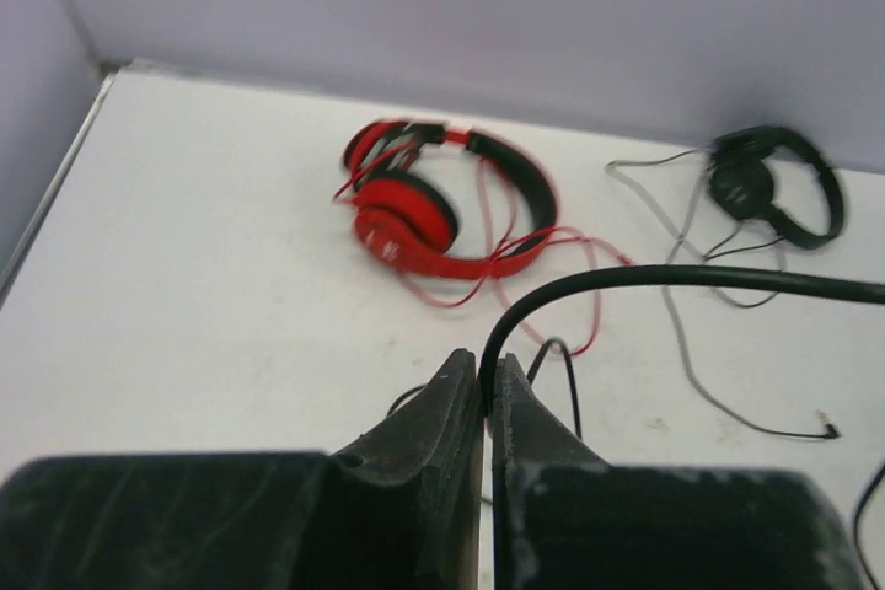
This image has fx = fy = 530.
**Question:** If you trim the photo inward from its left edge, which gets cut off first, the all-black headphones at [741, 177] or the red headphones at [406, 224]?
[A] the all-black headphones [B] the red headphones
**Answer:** B

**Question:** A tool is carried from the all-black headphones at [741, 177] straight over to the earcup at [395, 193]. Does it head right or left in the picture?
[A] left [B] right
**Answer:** A

